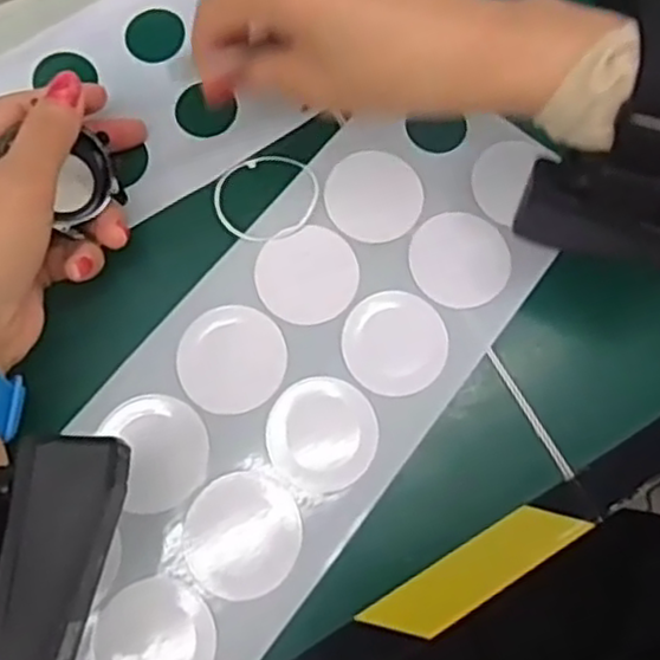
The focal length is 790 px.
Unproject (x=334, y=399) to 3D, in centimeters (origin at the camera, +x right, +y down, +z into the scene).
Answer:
(0.2, 2.6, 32.2)

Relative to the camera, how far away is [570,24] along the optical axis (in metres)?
0.250

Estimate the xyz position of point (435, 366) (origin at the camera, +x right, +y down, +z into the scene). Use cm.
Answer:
(4.4, 1.3, 32.6)

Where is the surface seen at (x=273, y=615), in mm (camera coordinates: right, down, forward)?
(-19, 100, 305)

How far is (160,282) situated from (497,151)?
158mm

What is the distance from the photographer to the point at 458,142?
34.9 cm

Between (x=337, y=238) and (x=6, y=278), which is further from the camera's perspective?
(x=337, y=238)

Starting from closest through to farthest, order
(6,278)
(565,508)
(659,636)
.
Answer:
1. (6,278)
2. (565,508)
3. (659,636)

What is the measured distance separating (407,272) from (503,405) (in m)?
0.067

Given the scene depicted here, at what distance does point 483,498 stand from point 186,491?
113 millimetres

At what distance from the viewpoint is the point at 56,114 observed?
0.298 m

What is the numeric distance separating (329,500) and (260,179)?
0.450 feet

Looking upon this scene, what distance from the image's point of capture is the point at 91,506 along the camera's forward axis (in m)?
0.255

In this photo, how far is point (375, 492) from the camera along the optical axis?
1.028 ft

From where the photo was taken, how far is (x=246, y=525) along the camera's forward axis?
1.023ft

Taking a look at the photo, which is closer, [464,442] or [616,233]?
[616,233]

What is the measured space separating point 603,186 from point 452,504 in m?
0.134

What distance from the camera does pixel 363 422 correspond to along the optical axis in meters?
0.320

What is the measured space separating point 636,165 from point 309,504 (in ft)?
0.569

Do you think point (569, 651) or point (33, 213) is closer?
point (33, 213)

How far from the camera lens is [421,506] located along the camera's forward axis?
0.315 meters

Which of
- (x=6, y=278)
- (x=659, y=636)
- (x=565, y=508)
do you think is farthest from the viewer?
(x=659, y=636)

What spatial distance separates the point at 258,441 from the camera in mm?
318
